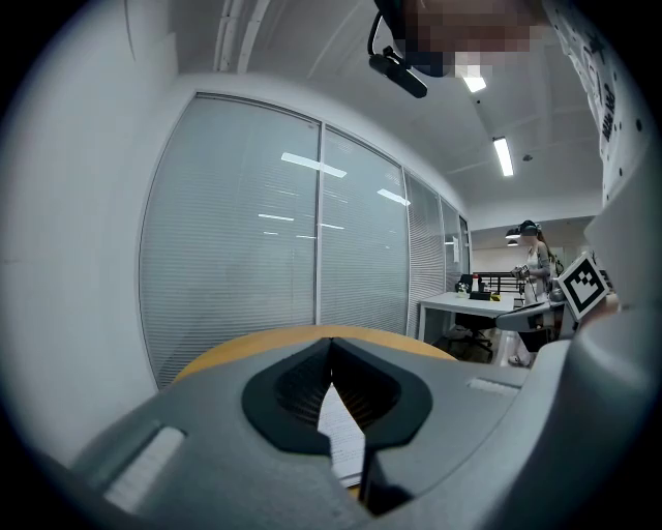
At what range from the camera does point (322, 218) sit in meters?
1.09

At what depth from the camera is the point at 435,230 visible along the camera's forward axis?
6.756 ft

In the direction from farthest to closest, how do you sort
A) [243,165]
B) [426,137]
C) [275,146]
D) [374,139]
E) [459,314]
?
[426,137] → [459,314] → [374,139] → [275,146] → [243,165]

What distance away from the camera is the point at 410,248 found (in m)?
1.64

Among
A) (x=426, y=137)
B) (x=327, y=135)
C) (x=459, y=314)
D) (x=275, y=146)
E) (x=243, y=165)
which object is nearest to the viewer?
(x=243, y=165)

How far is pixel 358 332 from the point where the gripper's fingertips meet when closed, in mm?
817

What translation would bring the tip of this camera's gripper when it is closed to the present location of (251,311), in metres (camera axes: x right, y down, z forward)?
(-0.465, 0.232, 0.719)

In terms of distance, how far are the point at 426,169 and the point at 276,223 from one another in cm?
263.4

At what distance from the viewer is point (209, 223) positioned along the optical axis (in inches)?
28.41

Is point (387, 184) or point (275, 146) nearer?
point (275, 146)

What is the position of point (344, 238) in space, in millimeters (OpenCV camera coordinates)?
(113, -183, 1186)

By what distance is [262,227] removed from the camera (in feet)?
2.88

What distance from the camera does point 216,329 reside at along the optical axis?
718 mm

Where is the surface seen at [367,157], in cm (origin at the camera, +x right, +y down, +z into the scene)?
(37.9, -105.9, 137.9)

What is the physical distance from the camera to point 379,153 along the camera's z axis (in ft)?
4.85

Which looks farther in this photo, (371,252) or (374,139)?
(374,139)

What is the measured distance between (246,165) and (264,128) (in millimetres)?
356

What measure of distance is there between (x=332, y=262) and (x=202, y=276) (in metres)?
0.83

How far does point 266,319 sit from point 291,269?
1.124 feet

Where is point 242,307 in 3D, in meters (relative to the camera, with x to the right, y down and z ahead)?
(-0.502, 0.262, 0.802)

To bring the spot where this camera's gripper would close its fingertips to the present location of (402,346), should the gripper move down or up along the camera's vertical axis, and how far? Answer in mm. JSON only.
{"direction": "down", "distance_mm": 336}

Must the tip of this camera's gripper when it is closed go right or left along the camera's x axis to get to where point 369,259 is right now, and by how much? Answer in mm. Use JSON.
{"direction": "right", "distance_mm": 332}

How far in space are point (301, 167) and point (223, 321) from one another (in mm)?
1129

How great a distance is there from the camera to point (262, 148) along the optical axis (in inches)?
34.17

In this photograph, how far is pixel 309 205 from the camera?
1.04 m

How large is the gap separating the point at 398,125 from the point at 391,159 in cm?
102.8

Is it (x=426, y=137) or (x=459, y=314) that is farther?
(x=426, y=137)
